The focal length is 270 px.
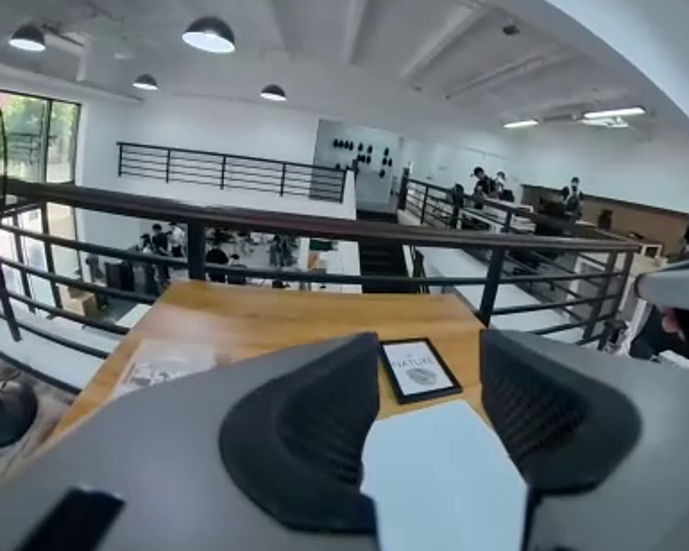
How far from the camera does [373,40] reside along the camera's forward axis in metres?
3.817

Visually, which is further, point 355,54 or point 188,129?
point 188,129

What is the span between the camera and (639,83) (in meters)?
0.756

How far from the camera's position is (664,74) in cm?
63.4

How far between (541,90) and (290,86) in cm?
556.5

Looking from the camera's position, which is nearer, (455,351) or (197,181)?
(455,351)

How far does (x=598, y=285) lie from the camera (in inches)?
63.14

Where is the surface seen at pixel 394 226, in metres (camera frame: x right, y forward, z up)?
(0.192, 1.044, 0.191)

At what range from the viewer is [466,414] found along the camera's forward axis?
0.465 m

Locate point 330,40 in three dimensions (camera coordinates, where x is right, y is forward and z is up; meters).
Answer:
(-0.587, 4.095, 4.433)

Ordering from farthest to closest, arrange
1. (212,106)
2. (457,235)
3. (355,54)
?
(212,106), (355,54), (457,235)

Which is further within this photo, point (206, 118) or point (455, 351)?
point (206, 118)

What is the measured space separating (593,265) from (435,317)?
6.580 ft

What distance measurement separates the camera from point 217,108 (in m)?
5.670

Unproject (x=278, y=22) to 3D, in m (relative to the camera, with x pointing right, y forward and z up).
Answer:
(-1.530, 3.607, 4.278)

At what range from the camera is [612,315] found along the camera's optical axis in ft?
4.685

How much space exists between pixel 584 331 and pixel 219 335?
8.038 ft

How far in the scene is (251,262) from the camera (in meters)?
8.055

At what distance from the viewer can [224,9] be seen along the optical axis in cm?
325.5

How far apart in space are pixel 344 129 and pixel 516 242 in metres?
7.000

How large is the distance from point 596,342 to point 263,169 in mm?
6895

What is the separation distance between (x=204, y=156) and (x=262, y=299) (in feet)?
21.814

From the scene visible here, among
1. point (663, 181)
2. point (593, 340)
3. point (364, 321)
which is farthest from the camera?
point (663, 181)
